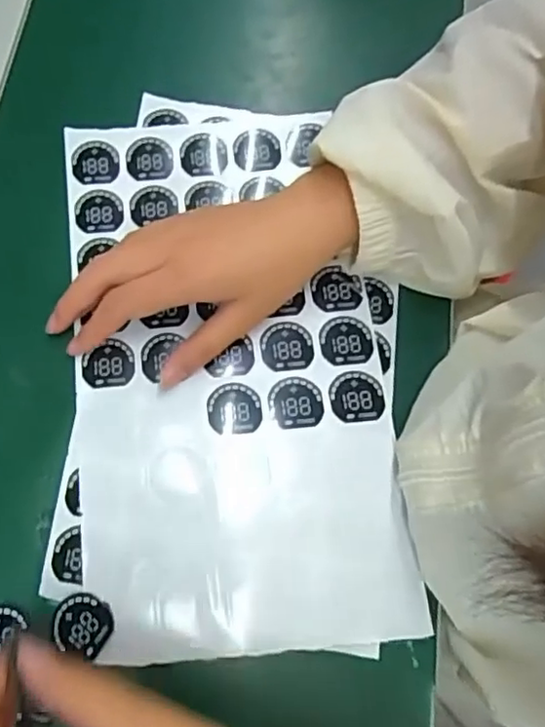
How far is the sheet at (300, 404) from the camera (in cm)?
34.5
